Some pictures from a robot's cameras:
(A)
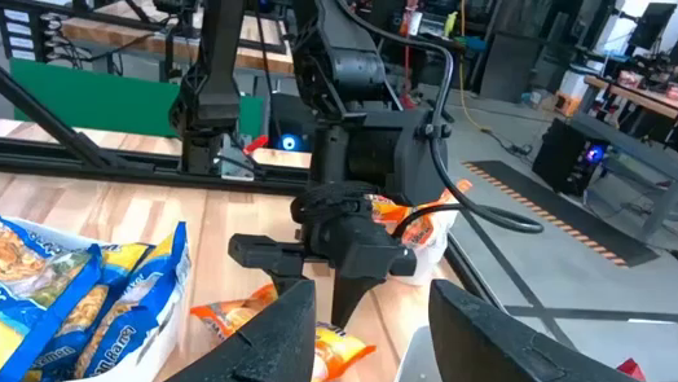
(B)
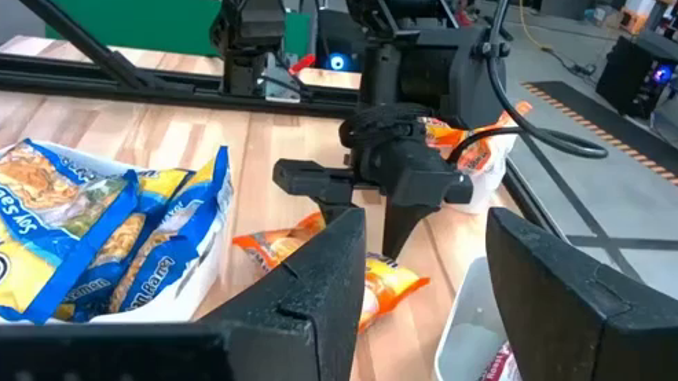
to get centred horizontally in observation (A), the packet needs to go right.
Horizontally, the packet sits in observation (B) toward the left.
